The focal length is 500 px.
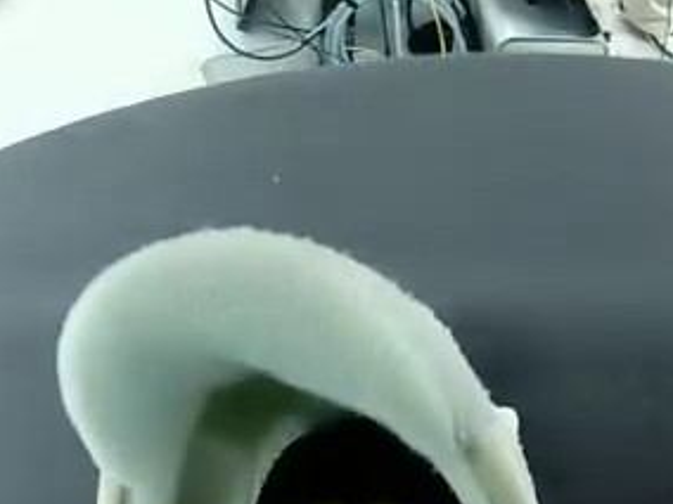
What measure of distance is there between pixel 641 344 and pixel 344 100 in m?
0.148

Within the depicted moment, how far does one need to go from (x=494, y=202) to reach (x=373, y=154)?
0.049 meters

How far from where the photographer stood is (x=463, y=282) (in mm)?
160

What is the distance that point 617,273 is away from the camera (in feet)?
0.502

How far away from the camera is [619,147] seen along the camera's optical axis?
175 millimetres

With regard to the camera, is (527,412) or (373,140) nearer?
(527,412)

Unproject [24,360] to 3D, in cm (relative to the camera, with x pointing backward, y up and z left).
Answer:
(-17.7, -4.1, 13.2)

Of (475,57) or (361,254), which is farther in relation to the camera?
(475,57)

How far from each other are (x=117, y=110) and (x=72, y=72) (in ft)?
5.412

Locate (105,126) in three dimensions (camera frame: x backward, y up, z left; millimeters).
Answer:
(-227, 66, 115)

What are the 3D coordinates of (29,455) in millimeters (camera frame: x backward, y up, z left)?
(-158, -76, 123)

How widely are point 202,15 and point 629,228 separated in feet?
5.375

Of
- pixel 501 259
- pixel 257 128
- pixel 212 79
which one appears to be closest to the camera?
pixel 501 259

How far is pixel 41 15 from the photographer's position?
183.3 cm

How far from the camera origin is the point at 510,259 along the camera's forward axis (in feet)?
0.529

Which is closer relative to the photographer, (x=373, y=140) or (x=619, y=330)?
(x=619, y=330)

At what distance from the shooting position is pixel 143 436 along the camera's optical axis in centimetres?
8.5

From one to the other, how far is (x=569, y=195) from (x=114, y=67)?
1652 millimetres

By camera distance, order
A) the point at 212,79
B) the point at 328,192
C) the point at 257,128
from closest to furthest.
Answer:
the point at 328,192 < the point at 257,128 < the point at 212,79

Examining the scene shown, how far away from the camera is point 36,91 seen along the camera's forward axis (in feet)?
5.053

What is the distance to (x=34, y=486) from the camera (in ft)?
0.500

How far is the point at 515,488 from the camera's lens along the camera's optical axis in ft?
0.240

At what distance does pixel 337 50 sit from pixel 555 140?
83.3 cm
